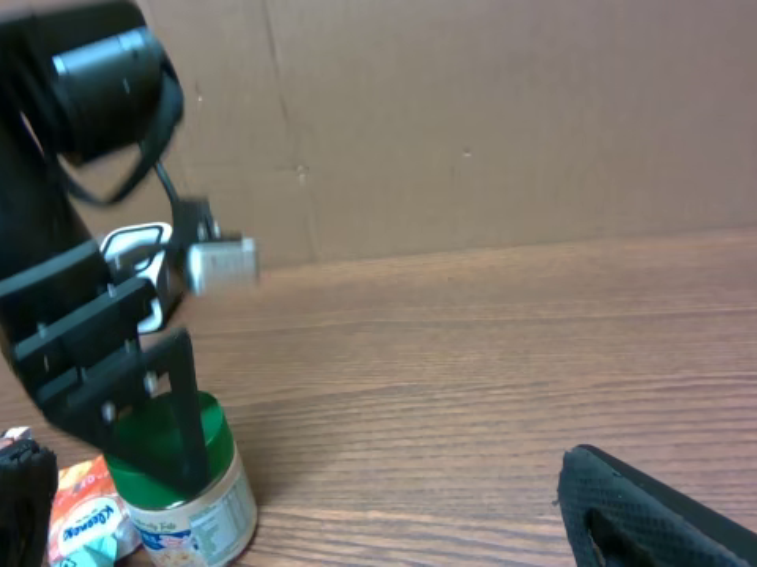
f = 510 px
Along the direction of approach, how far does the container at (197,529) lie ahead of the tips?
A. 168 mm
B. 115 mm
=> B
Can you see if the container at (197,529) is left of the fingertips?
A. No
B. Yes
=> B
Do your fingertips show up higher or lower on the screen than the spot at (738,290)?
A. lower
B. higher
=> A
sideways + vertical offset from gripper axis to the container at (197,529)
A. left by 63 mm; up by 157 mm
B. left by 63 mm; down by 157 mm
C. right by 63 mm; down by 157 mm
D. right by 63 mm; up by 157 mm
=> B
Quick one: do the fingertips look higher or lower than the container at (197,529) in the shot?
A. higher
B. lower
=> A
